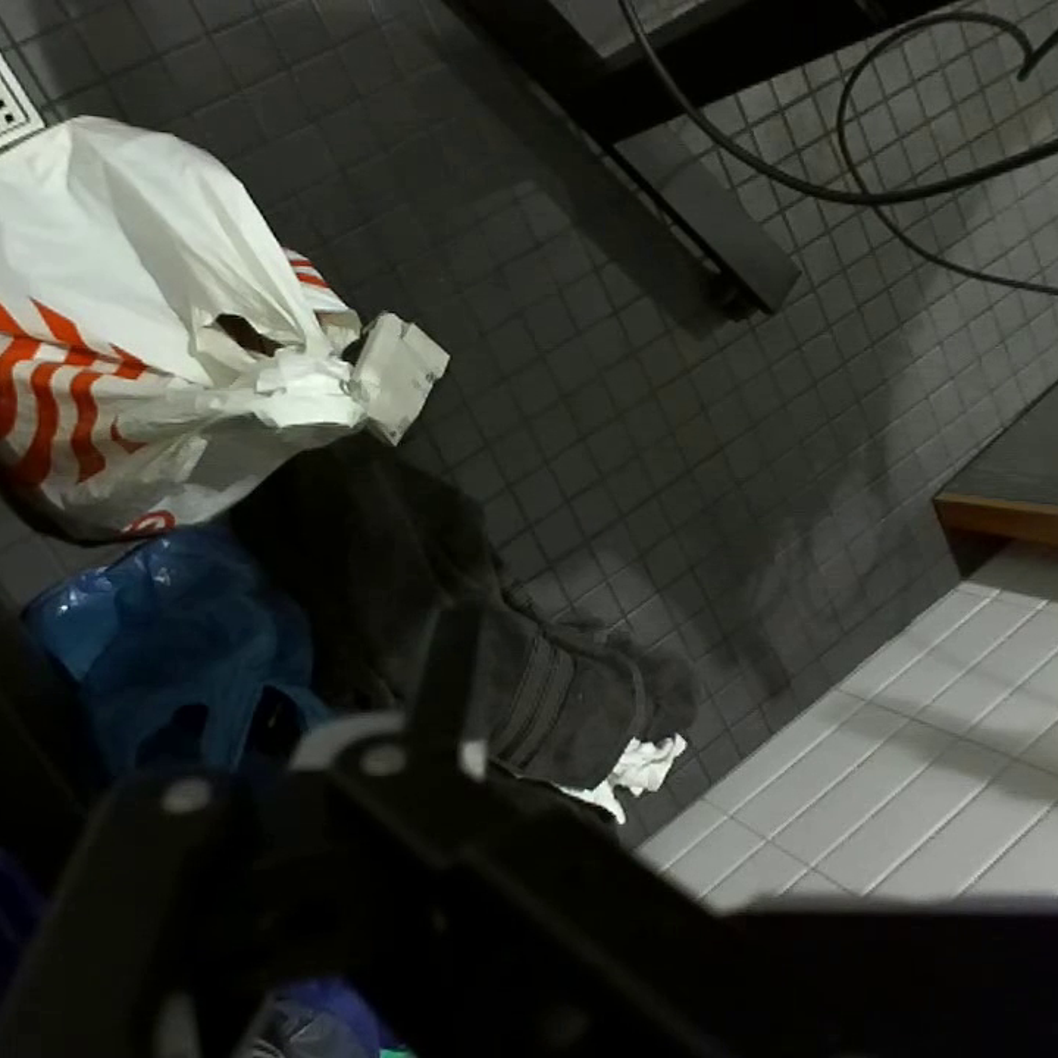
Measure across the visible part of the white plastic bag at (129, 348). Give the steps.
Real span ≈ 29.5 cm
Endpoints: (16, 484), (252, 203)
Span in pixels = √((252 − 16)² + (484 − 203)²) = 367 px
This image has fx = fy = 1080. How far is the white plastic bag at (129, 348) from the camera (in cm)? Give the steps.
Distance = focal length × real span ÷ span in pixels = 1080 × 29.5 ÷ 367 = 86.8 cm
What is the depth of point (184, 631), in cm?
91.0
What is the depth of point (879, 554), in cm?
150.7
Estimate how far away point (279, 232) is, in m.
1.039
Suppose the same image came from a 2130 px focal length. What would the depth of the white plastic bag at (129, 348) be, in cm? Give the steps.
Distance = focal length × real span ÷ span in pixels = 2130 × 29.5 ÷ 367 = 171.2 cm
